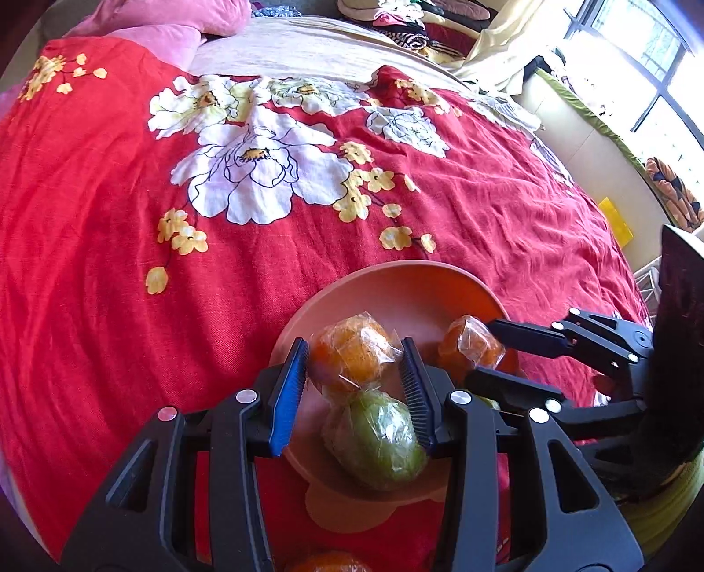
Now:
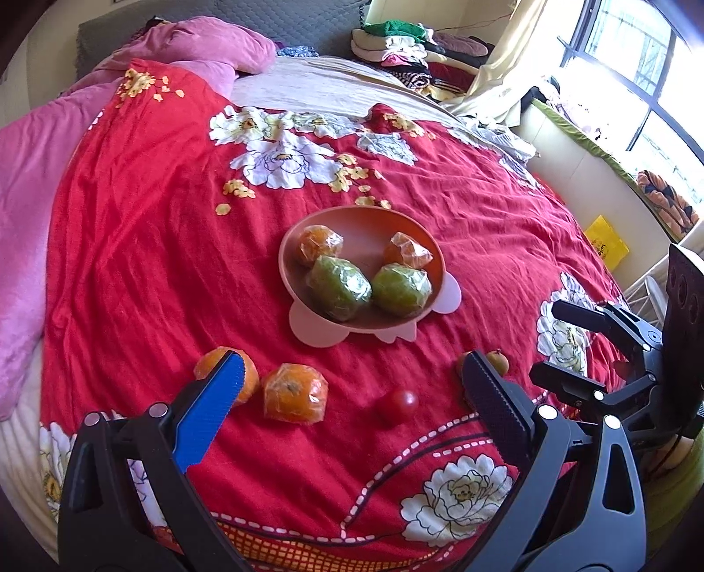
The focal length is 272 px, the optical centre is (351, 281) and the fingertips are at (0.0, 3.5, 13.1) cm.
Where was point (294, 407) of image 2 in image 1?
out of view
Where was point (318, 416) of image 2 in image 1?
out of view
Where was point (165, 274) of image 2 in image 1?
[100, 411]
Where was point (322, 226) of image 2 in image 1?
[357, 333]
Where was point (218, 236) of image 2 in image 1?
[153, 347]
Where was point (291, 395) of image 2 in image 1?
out of view
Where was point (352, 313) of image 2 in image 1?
[402, 484]
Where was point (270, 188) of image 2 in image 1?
[234, 224]
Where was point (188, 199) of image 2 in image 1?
[107, 258]
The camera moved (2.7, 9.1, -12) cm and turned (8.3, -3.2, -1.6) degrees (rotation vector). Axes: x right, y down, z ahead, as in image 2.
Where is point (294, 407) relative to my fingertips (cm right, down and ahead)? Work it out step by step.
In image 1: out of view, so can't triangulate
Depth ≈ 15.1 cm
Right of the camera ≈ -3.5 cm
Down from the camera ≈ 7.7 cm
From the fingertips = (right, down, depth) - fingertips = (-3.5, 7.7, 15.1) - (0.0, 3.5, 13.1) = (-3.5, 4.2, 2.0) cm
Is that point where the fingertips would close? no
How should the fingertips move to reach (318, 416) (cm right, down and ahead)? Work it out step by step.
In image 1: out of view, so can't triangulate
Depth ≈ 15.5 cm
Right of the camera ≈ -2.1 cm
Down from the camera ≈ 8.5 cm
From the fingertips = (right, down, depth) - fingertips = (-2.1, 8.5, 15.5) - (0.0, 3.5, 13.1) = (-2.1, 5.0, 2.4) cm
Is that point where the fingertips would close? no
